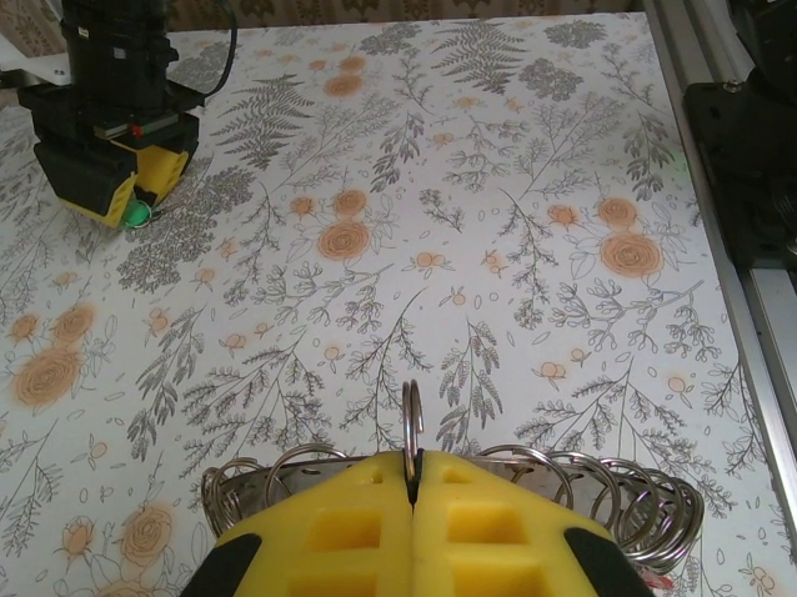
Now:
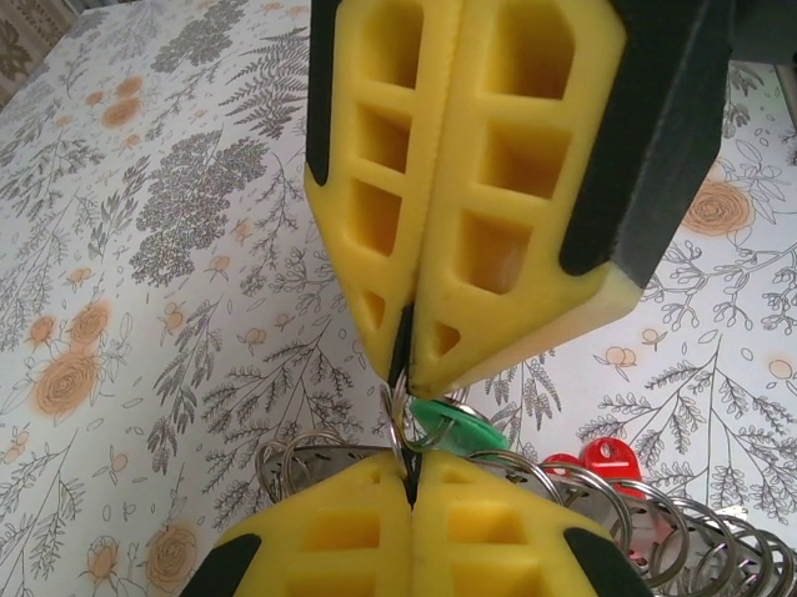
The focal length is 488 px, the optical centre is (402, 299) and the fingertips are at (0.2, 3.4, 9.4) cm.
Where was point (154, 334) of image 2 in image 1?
[138, 335]
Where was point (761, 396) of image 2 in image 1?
[661, 405]
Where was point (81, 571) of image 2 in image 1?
[56, 548]
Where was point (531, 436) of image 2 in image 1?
[477, 434]
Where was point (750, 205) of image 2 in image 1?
[660, 254]
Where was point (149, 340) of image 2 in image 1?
[133, 340]
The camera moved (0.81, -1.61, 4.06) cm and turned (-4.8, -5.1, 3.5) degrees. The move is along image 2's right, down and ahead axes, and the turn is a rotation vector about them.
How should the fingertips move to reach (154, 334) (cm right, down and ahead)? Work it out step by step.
Match in image 1: (138, 335)
Lens distortion: small
With the camera's turn undone = (138, 335) rotated by (4.8, 5.1, -3.5) degrees = (194, 307)
Parallax in x = 194 - 154 = 40 px
Pixels from centre = 194 - 402 = -208 px
Depth = (focal length * move right - pixels from centre * move ahead) / parallax = (488 * 0.81 - (-208) * 4.06) / 40 = (395.28 - (-844.48)) / 40 = 1239.76 / 40 = 31.0 cm
Right of the camera = (x - centre x) * depth / focal length = (154 - 402) * 31.0 / 488 = -15.8 cm
Down from the camera = (y - centre y) * depth / focal length = (334 - 299) * 31.0 / 488 = 2.2 cm
Offset = (right, down, depth) - fingertips = (-15.8, 2.2, 31.0) - (0.2, 3.4, 9.4) = (-16.0, -1.2, 21.6) cm
If I closed now, would that point be between the fingertips? no
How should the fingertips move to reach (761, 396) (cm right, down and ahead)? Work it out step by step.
Match in image 1: (661, 405)
Lens distortion: small
With the camera's turn undone = (661, 405) rotated by (4.8, 5.1, -3.5) degrees = (721, 349)
Parallax in y = 349 - 396 = -47 px
Pixels from centre = 349 - 299 = 50 px
Depth = (focal length * move down - pixels from centre * move ahead) / parallax = (488 * (-1.61) - 50 * 4.06) / (-47) = (-785.68 - 203) / (-47) = -988.68 / (-47) = 21.0 cm
Right of the camera ~ 15.6 cm
Down from the camera ~ 4.2 cm
Offset = (right, down, depth) - fingertips = (15.6, 4.2, 21.0) - (0.2, 3.4, 9.4) = (15.4, 0.8, 11.6) cm
If I closed now, would that point be between the fingertips? no
